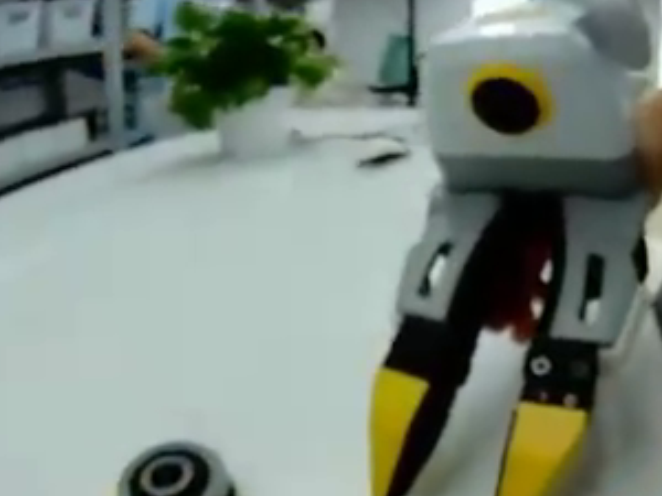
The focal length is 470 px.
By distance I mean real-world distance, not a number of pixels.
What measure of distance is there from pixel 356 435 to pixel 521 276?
0.314 ft

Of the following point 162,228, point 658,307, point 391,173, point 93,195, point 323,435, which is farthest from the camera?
point 93,195

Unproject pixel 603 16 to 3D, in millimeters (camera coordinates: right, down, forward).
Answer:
(83, -80, 121)

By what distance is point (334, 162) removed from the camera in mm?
754

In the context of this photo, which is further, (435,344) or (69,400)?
(69,400)

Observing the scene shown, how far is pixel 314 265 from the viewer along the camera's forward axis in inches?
13.95

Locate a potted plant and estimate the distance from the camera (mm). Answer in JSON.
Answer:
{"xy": [230, 65], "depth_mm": 764}

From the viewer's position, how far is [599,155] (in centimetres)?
13.3

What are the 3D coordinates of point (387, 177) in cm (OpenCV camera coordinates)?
(7.4, -9.6, 62.8)

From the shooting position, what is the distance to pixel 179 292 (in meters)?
0.330

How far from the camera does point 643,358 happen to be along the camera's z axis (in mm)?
211

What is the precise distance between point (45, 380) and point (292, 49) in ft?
2.261

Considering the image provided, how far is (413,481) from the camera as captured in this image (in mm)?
145

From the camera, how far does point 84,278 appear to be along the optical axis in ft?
1.221

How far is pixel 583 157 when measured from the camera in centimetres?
13.6

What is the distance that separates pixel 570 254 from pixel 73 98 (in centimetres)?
319.9

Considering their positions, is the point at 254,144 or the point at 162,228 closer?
the point at 162,228

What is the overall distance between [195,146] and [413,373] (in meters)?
1.099
